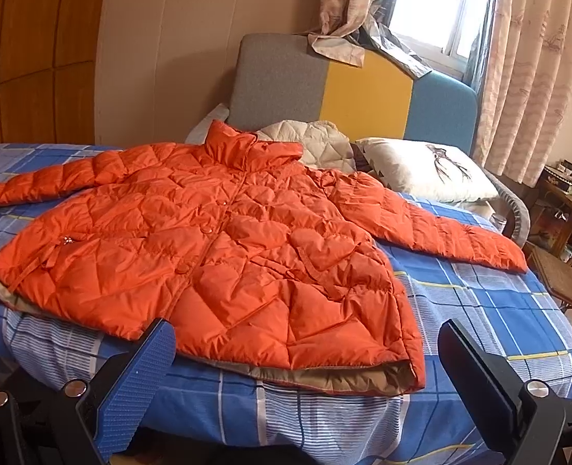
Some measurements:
Input: I want to know how far the point at <109, 297> is from the camera.
Output: 290 millimeters
Input: How far are the point at <500, 211> and the point at <109, 297> from each other?
Output: 1371 millimeters
Input: From this vantage point, how far off is the point at <213, 225>?
Output: 472 millimeters
Input: Of the two, the point at <398, 84> and the point at <370, 226>, which is closest to the camera?
Output: the point at <370, 226>
